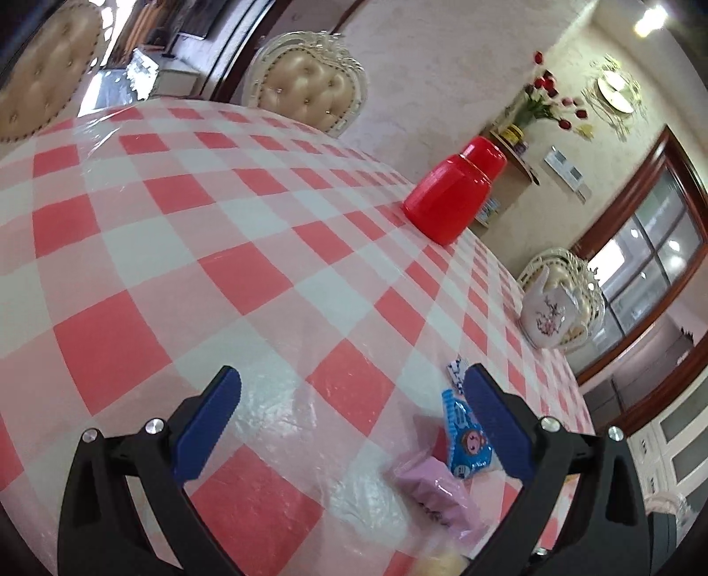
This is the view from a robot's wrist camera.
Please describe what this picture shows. The picture shows a gripper over a table with a checked cloth, on which small packets, a red container and a teapot stand, with ornate tufted chairs around it.
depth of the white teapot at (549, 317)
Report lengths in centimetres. 47.6
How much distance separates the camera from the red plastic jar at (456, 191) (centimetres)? 46.5
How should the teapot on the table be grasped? Gently and kept upright.
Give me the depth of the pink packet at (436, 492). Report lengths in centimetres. 12.7
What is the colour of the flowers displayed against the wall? The flowers are red.
